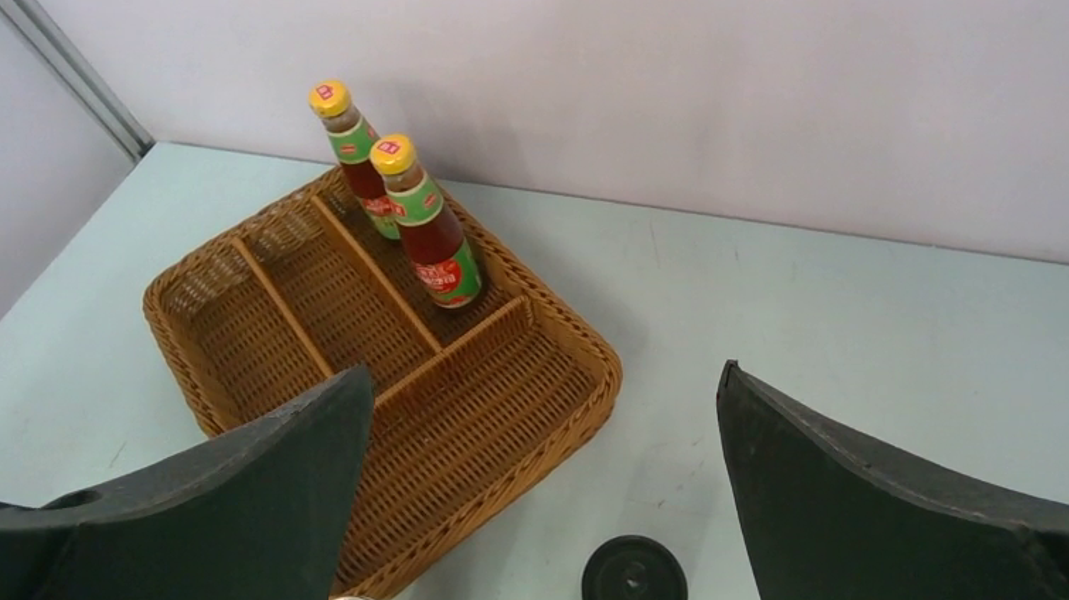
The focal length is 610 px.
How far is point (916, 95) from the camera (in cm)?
47.6
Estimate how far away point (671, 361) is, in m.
0.55
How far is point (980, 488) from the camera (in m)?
0.08
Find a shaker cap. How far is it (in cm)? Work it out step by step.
Location: (633, 590)
Edge pixels: (582, 592), (687, 592)
Size in pixels = 687 − 582 = 105 px
Real size ≈ 6.0 cm
Depth = focal length × real size ÷ size in pixels = 610 × 6.0 ÷ 105 = 34.9 cm
